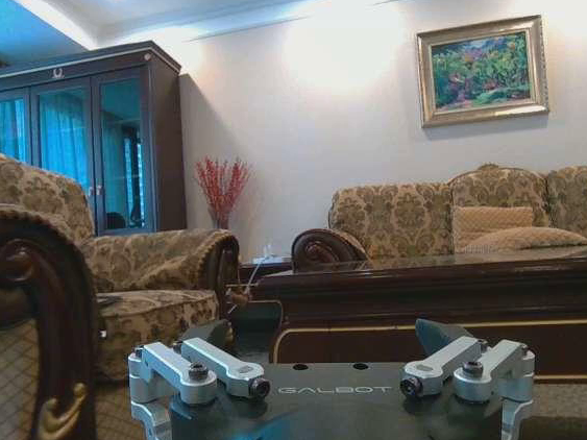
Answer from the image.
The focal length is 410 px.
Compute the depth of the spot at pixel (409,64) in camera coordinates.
2.89 m
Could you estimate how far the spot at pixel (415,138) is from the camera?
2.84 m
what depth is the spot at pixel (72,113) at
3.05 m
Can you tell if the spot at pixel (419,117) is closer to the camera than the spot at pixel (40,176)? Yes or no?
no
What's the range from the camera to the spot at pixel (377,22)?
2.96 m
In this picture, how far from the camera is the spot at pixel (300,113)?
3.04 m
